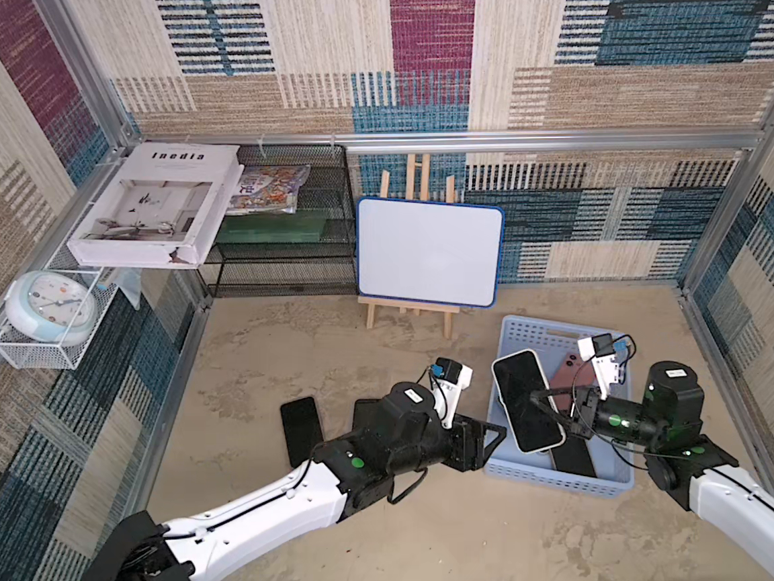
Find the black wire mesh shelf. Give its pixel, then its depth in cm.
(310, 251), 117.0 cm
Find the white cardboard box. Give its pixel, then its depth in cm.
(165, 204), 76.6 cm
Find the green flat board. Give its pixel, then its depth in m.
(309, 226), 1.029 m
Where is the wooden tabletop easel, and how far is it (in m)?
(422, 161), 0.987 m
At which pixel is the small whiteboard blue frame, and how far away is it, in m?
(446, 240), 1.392 m
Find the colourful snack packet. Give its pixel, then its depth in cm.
(273, 189), 85.8 cm
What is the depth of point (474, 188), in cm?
107.1
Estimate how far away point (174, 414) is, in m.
1.02
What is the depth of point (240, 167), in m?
0.90
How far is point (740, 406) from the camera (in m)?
1.07
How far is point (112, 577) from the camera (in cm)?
43.0
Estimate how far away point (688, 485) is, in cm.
60.1
